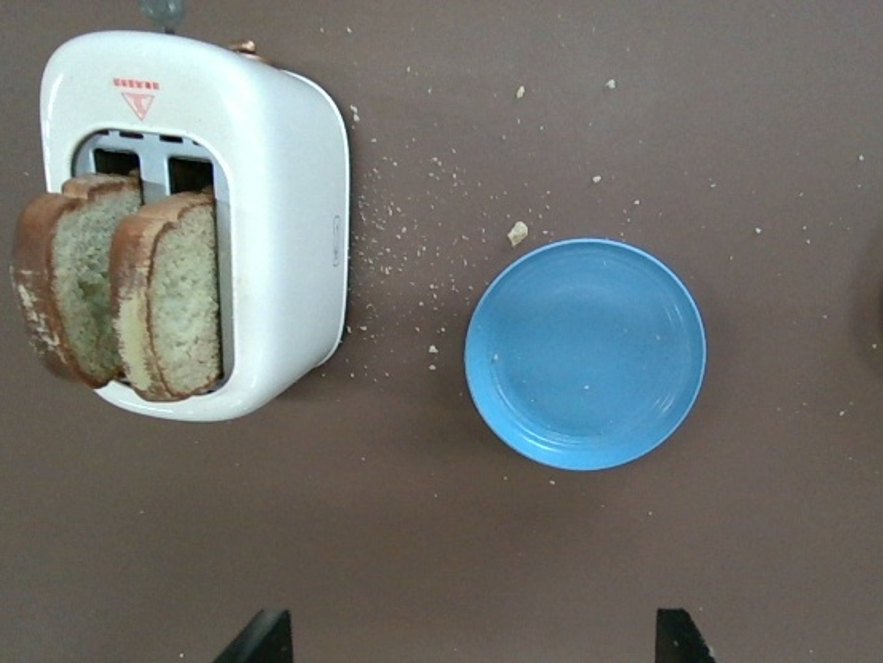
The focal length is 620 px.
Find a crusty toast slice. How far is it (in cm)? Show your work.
Position in the image: (66, 230)
Endpoints: (59, 374), (83, 176)
Size in the image = √((83 - 59)² + (374 - 176)²) = 199 px
Actual size ≈ 10.2 cm
Distance from the camera = focal length · actual size / size in the image = 620 · 10.2 / 199 = 31.8 cm
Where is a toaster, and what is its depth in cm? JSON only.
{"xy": [193, 115], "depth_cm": 32.7}
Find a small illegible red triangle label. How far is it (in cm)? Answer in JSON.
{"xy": [139, 102], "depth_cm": 32.5}
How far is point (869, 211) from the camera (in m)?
0.484
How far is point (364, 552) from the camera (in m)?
0.599
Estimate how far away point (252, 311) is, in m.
0.362
